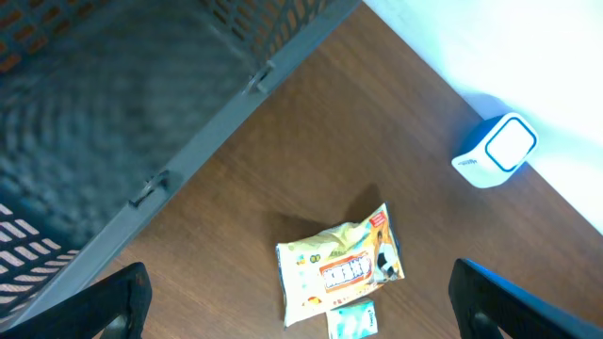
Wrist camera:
Query: My fingers vs the basket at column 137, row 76: how far apart, left to right?
[A] 234 mm left
[B] 234 mm right
Result: [A] 234 mm left
Query: What is the remaining forward travel for the fingers to reach the basket?
[A] 1585 mm
[B] 767 mm
[C] 371 mm
Result: [C] 371 mm
